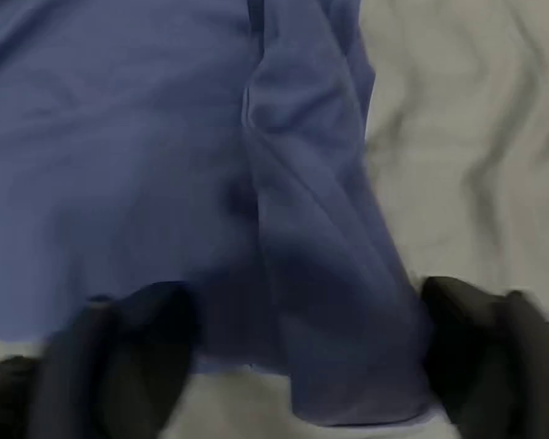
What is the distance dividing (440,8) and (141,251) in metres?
0.234

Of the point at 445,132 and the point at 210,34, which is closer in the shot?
the point at 445,132

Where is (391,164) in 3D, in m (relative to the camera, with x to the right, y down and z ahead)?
(0.052, -0.023, 0.149)

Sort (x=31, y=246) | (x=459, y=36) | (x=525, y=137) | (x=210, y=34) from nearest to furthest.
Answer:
1. (x=525, y=137)
2. (x=459, y=36)
3. (x=31, y=246)
4. (x=210, y=34)

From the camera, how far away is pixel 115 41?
24.5cm

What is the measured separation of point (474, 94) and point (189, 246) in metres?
0.172

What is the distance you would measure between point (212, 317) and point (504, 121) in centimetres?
17.7

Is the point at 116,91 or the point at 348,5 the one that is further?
the point at 116,91

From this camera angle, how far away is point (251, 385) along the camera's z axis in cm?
13.3

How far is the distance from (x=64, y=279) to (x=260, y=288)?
0.127 m

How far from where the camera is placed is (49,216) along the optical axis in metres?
0.214

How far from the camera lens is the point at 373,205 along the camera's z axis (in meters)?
0.165

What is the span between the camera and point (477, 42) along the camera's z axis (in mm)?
161

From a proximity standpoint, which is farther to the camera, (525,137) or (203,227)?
(203,227)

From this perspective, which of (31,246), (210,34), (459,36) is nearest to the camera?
(459,36)

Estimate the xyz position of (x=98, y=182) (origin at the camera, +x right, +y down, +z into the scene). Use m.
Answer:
(-0.116, -0.019, 0.214)

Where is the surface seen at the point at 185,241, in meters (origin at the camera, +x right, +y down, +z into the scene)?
(-0.049, 0.013, 0.193)

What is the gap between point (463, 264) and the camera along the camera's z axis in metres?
0.131

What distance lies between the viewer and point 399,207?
14.3cm

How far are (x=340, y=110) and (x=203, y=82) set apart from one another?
0.340ft

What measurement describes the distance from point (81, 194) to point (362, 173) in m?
0.178

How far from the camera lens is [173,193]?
203mm

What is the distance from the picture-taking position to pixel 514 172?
137 mm
